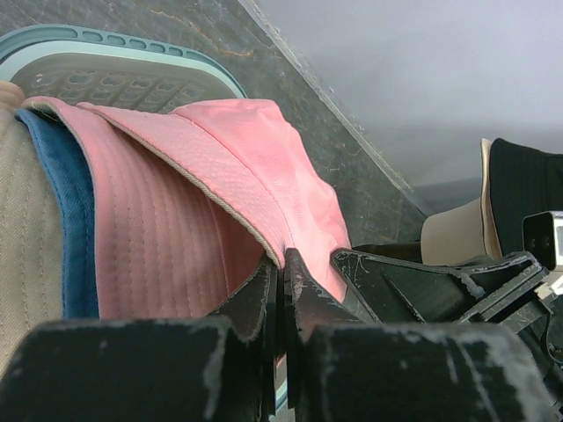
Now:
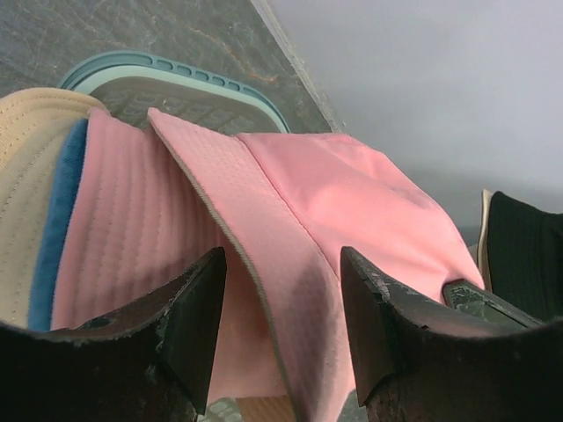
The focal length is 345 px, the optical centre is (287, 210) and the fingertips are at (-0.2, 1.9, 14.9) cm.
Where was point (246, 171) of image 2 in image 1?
[207, 145]
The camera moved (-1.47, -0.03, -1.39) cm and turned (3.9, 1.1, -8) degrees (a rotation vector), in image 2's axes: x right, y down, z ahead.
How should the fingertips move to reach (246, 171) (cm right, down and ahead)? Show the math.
Match in image 1: (207, 145)
Lens distortion: small
Corrected for the turn = (207, 145) rotated by (-3.9, -1.1, 8) degrees = (209, 158)
Shift in x = 209 − 246 = -37 px
Pixels from centre = 209 − 287 = -78 px
Depth = (focal length × move right − pixels from centre × move ahead) ÷ shift = (345 × (-1.47) − (-78) × (-1.39)) ÷ (-37) = (-507.15 − 108.42) ÷ (-37) = -615.57 ÷ (-37) = 16.6 cm
Right of the camera = (x − centre x) × depth ÷ focal length = (246 − 287) × 16.6 ÷ 345 = -2.0 cm
Down from the camera = (y − centre y) × depth ÷ focal length = (171 − 210) × 16.6 ÷ 345 = -1.9 cm
Offset = (right, down, depth) − fingertips = (-2.0, -1.9, 16.6) − (-0.2, 1.9, 14.9) = (-1.8, -3.8, 1.7) cm
Is that point where the fingertips would close? no
